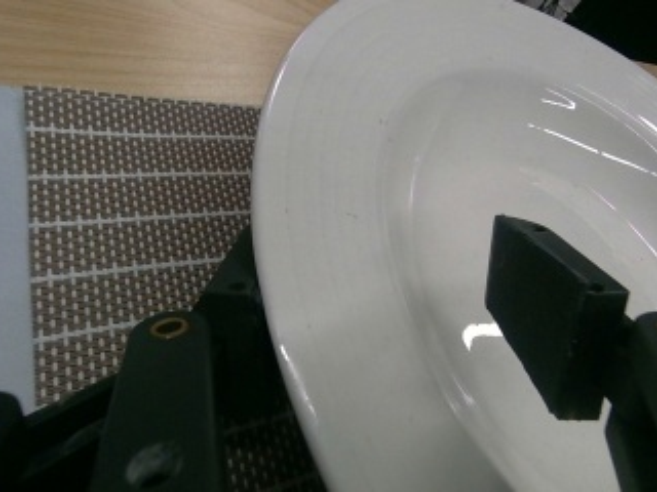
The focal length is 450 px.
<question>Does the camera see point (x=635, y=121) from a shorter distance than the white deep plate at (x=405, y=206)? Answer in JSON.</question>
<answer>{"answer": false}</answer>
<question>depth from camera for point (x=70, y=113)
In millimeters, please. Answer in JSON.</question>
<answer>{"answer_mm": 113}</answer>
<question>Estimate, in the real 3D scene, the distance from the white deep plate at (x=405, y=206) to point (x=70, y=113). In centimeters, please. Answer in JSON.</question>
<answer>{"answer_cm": 8.9}</answer>
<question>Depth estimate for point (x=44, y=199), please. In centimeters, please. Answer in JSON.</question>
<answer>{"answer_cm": 10.1}</answer>
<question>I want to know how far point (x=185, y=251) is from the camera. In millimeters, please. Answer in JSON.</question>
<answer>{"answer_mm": 106}</answer>
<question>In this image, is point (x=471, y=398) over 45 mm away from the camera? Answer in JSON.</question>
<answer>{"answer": true}</answer>
